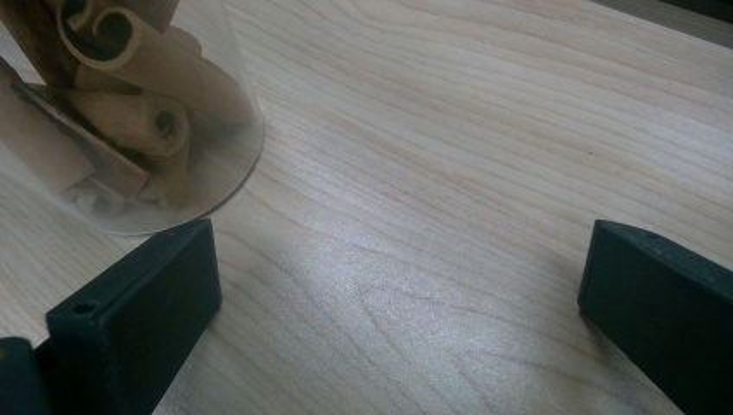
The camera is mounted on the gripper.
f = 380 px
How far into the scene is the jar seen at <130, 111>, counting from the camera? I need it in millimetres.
The depth is 81 millimetres.
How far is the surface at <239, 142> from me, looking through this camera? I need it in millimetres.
The depth is 108 millimetres.
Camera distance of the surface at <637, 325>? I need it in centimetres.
7.0 centimetres or so.
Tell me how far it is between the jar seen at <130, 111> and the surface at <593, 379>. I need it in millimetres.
Approximately 122 millimetres.
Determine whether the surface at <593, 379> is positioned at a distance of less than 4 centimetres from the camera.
No
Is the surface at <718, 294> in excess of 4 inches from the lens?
No
